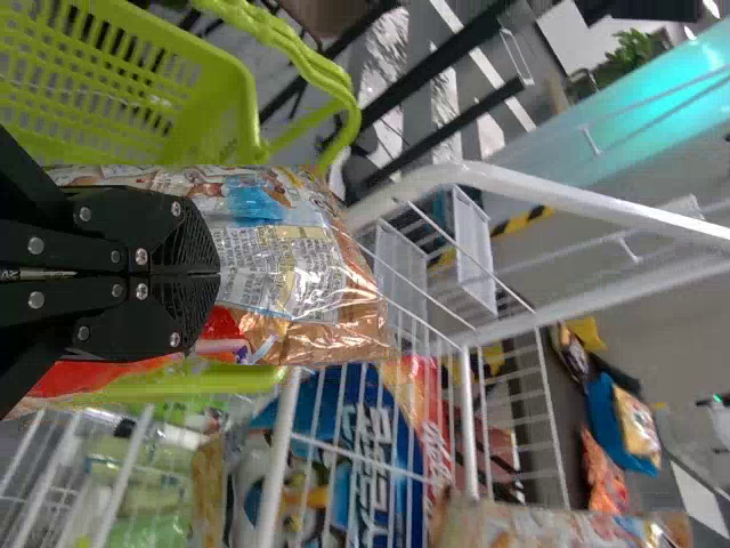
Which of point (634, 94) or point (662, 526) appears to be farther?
point (634, 94)

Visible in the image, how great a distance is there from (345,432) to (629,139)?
1.834 metres

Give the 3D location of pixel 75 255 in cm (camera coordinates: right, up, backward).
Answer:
(-6.8, 0.4, -10.4)

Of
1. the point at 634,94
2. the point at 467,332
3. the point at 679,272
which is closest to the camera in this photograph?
the point at 679,272

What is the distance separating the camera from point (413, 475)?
43.3cm

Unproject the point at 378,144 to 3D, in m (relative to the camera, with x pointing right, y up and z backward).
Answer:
(0.043, 0.688, -2.434)

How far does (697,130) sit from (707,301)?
650mm

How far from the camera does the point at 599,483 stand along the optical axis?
1.089 m

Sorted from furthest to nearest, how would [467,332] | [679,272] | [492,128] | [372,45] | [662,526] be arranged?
[492,128], [372,45], [467,332], [679,272], [662,526]

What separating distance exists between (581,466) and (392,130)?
2111mm

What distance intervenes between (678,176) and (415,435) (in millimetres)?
1640

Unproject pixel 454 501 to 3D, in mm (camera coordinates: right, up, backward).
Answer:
(72, -198, -383)

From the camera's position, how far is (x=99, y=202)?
112mm

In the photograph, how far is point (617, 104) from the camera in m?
1.951

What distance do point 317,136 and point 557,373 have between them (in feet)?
4.936

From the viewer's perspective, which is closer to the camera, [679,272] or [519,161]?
[679,272]

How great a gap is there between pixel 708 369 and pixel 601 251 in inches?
21.73

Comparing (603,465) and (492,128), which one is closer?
(603,465)

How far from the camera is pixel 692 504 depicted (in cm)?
459.3

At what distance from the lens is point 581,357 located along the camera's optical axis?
4.419 ft

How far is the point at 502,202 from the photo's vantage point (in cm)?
217.0

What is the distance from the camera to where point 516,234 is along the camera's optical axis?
2045mm

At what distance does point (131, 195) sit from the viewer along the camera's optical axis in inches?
4.82
